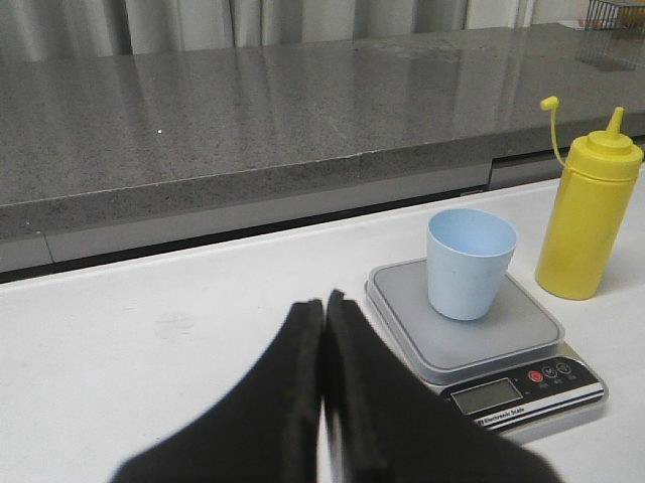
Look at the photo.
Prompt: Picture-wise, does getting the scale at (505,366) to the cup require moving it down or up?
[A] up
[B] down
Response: [A] up

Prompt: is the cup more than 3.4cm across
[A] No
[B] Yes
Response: [B] Yes

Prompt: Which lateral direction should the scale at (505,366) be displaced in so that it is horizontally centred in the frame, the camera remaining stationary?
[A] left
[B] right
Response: [A] left

